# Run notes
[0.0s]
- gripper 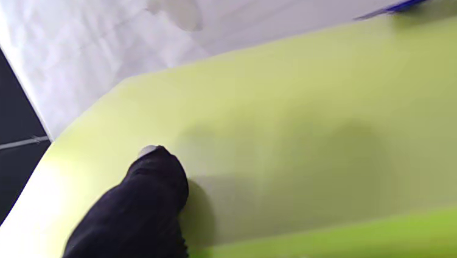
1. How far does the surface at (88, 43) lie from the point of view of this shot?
67.2 centimeters
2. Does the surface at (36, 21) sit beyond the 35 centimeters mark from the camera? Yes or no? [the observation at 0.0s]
yes
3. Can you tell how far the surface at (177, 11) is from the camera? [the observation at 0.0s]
59.2 centimeters
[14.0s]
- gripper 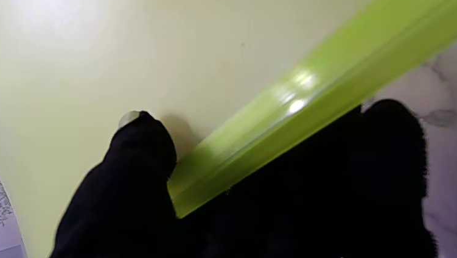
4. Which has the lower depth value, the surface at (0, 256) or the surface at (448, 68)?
the surface at (448, 68)
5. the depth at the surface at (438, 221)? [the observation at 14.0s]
16.1 centimeters
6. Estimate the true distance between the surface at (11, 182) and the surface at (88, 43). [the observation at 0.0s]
186.8 centimeters
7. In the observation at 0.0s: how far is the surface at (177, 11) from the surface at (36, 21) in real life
35.1 centimeters
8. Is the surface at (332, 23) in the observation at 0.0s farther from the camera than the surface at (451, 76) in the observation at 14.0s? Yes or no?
yes
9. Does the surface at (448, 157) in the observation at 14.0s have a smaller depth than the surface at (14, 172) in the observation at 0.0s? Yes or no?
yes
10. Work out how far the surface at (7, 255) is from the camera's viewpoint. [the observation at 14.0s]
48.4 centimeters
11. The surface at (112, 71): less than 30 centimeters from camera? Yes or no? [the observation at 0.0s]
no
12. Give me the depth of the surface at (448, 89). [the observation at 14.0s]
14.5 centimeters
